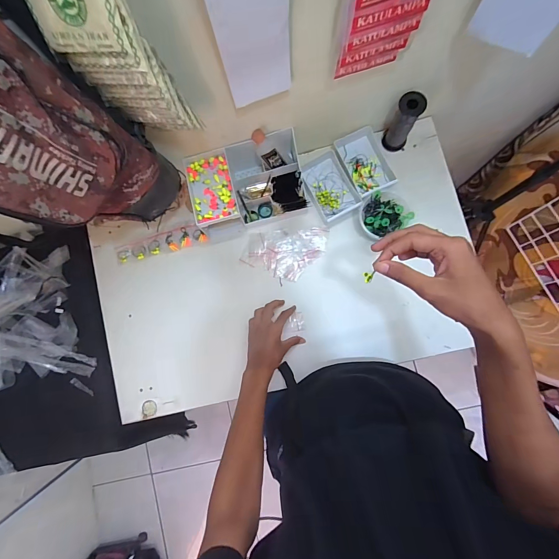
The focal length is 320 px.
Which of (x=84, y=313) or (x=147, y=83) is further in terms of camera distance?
(x=84, y=313)

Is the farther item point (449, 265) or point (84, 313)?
point (84, 313)

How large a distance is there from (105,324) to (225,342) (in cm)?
27.9

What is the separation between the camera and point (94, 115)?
0.383m

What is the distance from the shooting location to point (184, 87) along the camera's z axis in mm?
495

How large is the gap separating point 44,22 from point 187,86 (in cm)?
20.3

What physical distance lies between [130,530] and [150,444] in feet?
1.115

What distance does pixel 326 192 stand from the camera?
0.724 m

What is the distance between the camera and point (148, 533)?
3.999ft

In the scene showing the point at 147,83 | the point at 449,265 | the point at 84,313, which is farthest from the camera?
the point at 84,313

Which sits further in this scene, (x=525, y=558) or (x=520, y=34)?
(x=520, y=34)

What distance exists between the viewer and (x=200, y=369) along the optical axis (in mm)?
698

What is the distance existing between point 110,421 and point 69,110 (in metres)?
0.592

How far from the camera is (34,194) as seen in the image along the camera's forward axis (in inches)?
14.48

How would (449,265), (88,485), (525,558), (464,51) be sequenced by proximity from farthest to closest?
(88,485) → (464,51) → (449,265) → (525,558)

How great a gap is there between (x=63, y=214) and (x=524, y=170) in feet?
3.457

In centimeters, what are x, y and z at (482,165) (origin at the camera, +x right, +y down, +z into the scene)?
(63.2, -35.1, 107.8)

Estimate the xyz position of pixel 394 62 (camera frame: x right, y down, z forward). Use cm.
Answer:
(18.2, -34.7, 55.3)

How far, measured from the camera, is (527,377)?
0.321 meters

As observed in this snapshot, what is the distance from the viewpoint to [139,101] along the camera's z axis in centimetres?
41.5

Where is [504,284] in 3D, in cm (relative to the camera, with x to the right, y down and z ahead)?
(72.5, 2.3, 109.2)

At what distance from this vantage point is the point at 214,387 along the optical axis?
2.279ft

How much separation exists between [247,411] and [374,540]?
29.5cm
